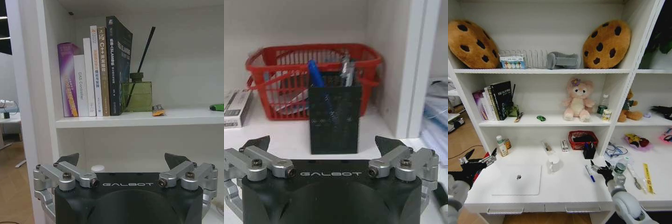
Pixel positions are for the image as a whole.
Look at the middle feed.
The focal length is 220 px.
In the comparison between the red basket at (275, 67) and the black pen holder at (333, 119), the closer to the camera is the black pen holder.
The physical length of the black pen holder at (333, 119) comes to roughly 127 mm.
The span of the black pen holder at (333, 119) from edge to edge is 69 mm.
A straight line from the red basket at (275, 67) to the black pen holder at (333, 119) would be 133 mm long.
